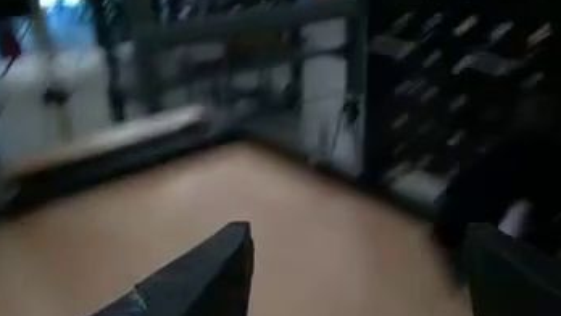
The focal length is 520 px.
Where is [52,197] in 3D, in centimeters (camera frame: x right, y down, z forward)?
(-25.2, 4.4, 59.3)

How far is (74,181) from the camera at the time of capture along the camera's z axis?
0.609 m

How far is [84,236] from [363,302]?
11.22 inches

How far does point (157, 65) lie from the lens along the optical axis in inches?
91.70

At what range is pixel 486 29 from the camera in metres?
0.390

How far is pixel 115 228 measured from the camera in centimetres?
53.3

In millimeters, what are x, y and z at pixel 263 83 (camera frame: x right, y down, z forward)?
(-98, -455, 3191)

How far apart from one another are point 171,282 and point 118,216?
19.76 inches

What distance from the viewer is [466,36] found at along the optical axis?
406 mm

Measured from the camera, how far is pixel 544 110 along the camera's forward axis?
369 mm

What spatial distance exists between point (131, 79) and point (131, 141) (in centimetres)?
174.9

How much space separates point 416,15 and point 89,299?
0.358 m

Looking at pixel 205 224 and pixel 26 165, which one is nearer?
pixel 205 224

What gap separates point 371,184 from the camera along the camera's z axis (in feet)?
1.786

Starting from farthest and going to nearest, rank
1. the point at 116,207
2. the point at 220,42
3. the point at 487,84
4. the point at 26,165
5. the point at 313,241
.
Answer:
1. the point at 220,42
2. the point at 26,165
3. the point at 116,207
4. the point at 313,241
5. the point at 487,84

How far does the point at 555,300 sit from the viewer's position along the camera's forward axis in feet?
0.234

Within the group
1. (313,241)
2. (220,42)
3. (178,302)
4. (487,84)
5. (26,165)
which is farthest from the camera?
(220,42)

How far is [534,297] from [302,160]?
54.6cm

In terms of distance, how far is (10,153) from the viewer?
699mm

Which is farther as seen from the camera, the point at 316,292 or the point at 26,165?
the point at 26,165

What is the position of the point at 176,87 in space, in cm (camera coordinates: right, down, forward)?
(-48.5, -33.0, 249.0)

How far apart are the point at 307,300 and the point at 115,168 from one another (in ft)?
1.089
